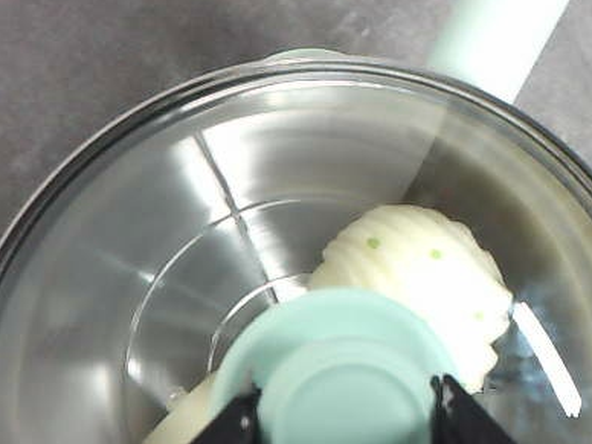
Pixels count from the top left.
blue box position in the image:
Not in this picture
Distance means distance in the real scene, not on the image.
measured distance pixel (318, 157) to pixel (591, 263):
0.070 m
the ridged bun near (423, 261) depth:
0.179 m
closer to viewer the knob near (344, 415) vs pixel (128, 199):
The knob near (344, 415)
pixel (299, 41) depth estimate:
0.309 m
